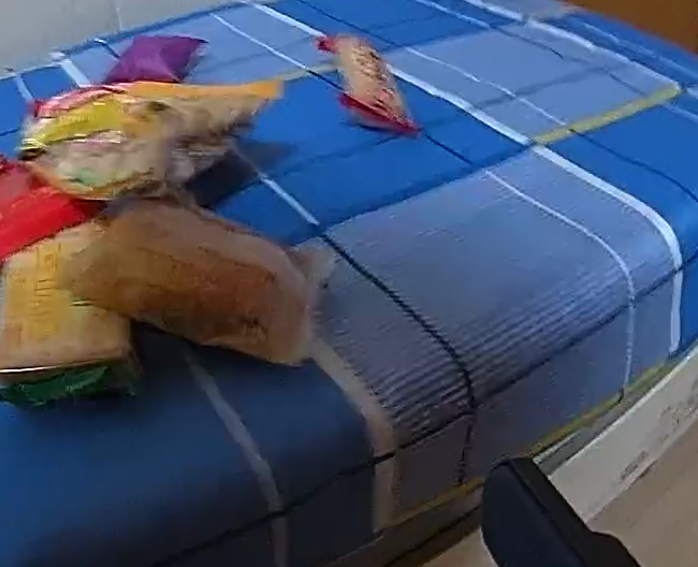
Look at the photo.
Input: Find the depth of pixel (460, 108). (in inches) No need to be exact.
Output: Around 15 inches.
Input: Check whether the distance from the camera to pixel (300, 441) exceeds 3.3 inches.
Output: Yes.
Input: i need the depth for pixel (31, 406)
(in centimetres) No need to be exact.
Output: Around 20 centimetres.
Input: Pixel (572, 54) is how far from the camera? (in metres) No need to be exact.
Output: Around 0.45 metres.
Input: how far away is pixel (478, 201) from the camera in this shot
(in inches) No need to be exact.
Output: Around 12 inches.
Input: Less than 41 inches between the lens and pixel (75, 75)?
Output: Yes.
